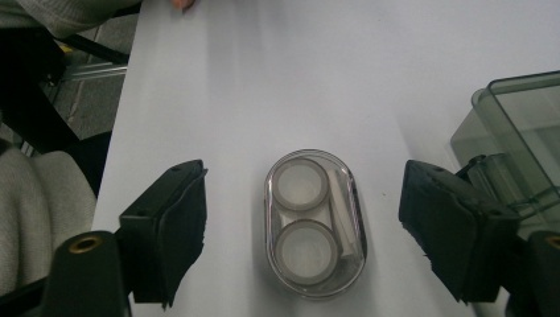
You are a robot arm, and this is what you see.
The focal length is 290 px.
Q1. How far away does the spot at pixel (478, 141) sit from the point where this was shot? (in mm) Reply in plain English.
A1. The distance between the lens and the spot at pixel (478, 141) is 123 millimeters.

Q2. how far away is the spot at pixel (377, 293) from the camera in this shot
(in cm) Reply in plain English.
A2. The range from the camera to the spot at pixel (377, 293) is 12.0 centimeters.

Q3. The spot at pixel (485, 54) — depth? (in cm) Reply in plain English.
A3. The distance between the lens and the spot at pixel (485, 54) is 17.7 centimeters.

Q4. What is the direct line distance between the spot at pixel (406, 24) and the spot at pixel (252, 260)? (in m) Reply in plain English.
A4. As the crow flies, the spot at pixel (406, 24) to the spot at pixel (252, 260) is 0.183 meters.

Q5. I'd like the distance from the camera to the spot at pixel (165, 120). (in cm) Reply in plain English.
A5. The range from the camera to the spot at pixel (165, 120) is 17.6 centimeters.

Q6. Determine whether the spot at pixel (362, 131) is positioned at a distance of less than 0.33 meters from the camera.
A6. Yes

